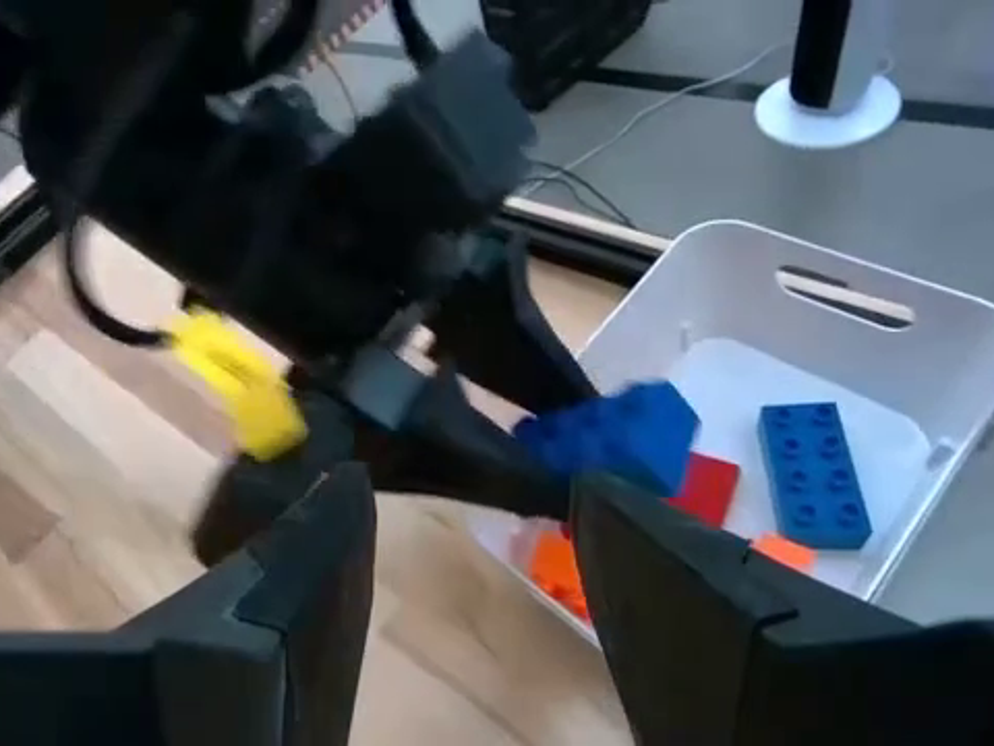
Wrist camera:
As seen in the frame, on which horizontal side of the fingertips is the white tray at (715, 330)?
=> right
What horizontal direction, left or right, takes the red block at (705, 496) to the orange block at (553, 570) in this picture?
=> left
Starting from the orange block at (553, 570), which way in the image do you go to reach the white tray at (715, 330): up or down?
=> up
In the image, to move the red block at (705, 496) to the white tray at (715, 330), is the direction down or up?
=> up
gripper goes 7 centimeters forward, fingertips past the red block at (705, 496)?
=> No
